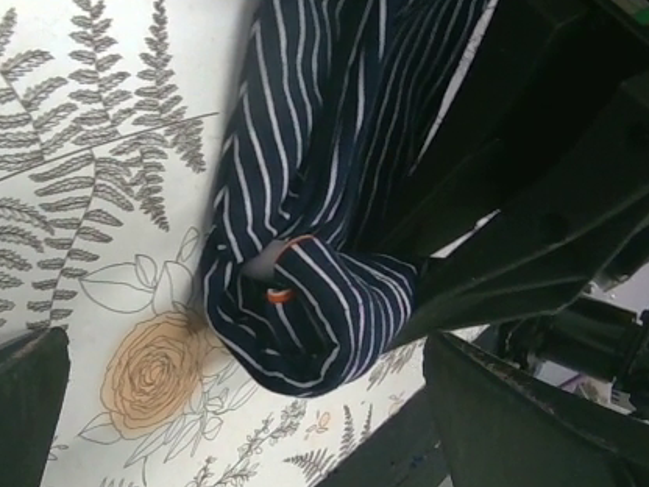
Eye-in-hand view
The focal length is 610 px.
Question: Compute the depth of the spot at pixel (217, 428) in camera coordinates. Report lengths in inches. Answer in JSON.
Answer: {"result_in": 8.3}

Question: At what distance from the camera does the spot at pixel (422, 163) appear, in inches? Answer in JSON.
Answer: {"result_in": 7.8}

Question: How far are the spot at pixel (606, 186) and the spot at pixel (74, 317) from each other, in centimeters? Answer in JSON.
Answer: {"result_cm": 13.7}

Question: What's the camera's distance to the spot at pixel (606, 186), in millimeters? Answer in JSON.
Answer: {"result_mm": 161}

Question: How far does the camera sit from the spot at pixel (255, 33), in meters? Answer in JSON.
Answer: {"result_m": 0.165}

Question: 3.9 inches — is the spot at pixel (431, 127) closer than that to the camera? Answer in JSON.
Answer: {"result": false}

